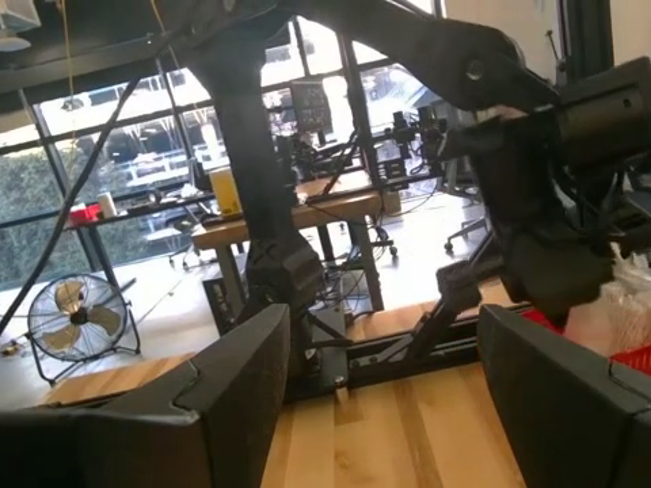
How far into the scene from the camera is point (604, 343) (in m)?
0.378

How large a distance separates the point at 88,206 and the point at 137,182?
1.628 feet

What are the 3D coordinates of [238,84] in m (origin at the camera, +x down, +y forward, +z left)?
(-0.148, 0.414, 0.081)

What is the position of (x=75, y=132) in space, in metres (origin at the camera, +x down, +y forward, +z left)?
(-1.057, 4.274, 2.359)

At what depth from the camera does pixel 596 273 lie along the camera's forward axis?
30.1cm

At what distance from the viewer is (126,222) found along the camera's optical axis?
4180mm

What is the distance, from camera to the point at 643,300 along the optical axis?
0.375 meters

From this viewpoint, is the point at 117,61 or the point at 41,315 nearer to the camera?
the point at 41,315

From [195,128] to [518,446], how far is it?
428.8 centimetres

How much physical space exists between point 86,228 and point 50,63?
5.077 feet

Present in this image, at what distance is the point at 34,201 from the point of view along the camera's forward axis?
441.7cm

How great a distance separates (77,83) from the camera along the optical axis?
4.191 meters

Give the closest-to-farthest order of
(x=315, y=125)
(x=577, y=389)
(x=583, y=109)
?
(x=577, y=389)
(x=583, y=109)
(x=315, y=125)

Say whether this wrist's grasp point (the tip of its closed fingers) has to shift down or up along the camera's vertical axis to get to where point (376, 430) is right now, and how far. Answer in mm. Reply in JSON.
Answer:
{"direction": "down", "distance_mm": 159}

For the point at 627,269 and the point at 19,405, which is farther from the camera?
the point at 19,405

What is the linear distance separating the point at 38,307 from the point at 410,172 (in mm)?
2436

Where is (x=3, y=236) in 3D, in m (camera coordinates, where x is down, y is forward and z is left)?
(-0.073, 4.468, 3.158)

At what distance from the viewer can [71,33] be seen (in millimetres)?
4056

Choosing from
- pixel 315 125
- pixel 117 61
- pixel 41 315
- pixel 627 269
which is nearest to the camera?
pixel 627 269

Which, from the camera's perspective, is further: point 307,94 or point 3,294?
point 3,294

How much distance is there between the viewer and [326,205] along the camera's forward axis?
5.709ft

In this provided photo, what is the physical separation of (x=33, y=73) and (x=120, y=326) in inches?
108.87

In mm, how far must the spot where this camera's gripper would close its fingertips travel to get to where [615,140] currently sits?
260

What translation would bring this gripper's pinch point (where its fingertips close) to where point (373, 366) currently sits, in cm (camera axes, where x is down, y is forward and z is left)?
(11.8, 38.1, -3.8)

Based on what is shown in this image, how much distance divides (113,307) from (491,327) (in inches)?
125.00

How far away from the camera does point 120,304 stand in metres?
2.932

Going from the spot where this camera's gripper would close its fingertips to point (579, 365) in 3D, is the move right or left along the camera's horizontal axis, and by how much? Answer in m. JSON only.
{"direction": "right", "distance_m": 0.026}
